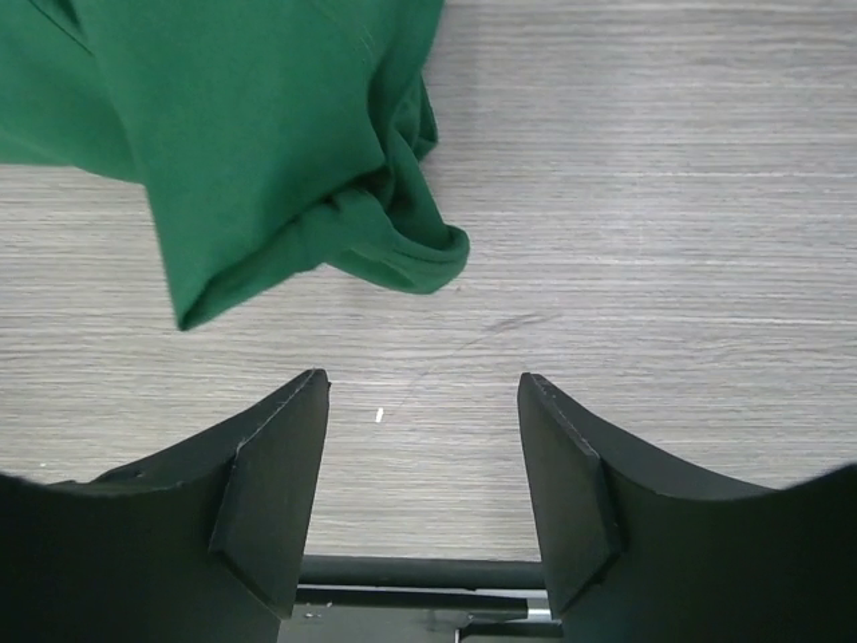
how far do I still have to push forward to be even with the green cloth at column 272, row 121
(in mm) Approx. 62 mm.
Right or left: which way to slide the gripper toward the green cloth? Left, that's it.
